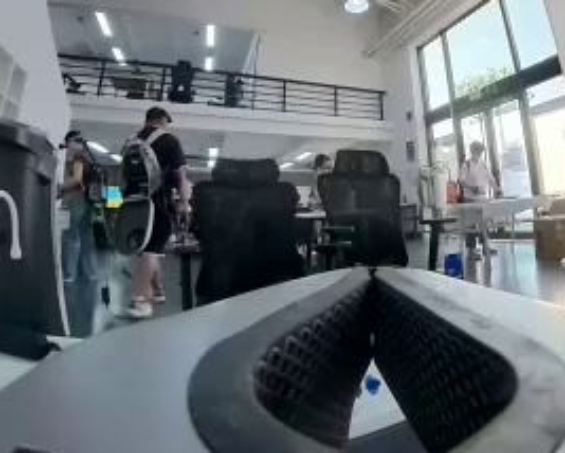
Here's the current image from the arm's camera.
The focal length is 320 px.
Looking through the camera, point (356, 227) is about 1.79m away.
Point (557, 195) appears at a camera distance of 3.37m.
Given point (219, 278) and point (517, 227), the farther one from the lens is point (517, 227).
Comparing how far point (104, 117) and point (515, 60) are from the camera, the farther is point (104, 117).
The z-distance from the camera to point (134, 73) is 5.87m.
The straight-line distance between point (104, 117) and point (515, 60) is 7.41m.
